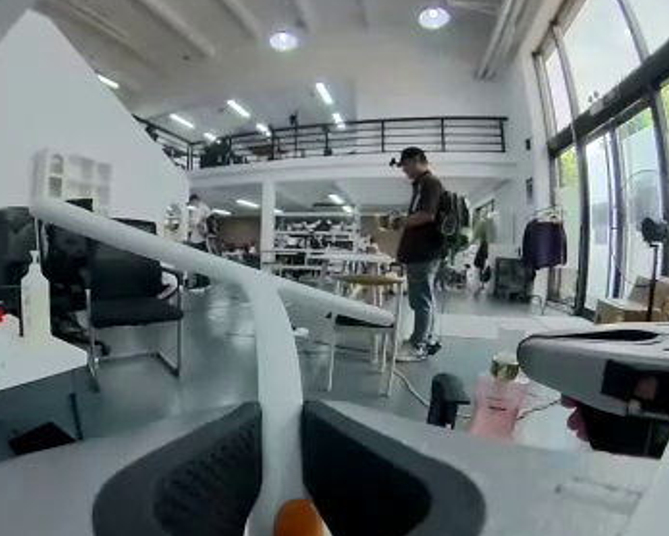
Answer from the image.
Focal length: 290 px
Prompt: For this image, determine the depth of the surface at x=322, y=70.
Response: roughly 5.70 meters

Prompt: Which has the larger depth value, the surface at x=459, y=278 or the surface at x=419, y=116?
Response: the surface at x=459, y=278

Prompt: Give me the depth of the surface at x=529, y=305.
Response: roughly 4.26 meters

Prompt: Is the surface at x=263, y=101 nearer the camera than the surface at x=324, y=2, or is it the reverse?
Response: the surface at x=324, y=2

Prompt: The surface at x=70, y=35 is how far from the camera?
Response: roughly 3.45 meters

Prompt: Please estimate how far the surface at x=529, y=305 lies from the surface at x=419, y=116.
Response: roughly 4.00 meters

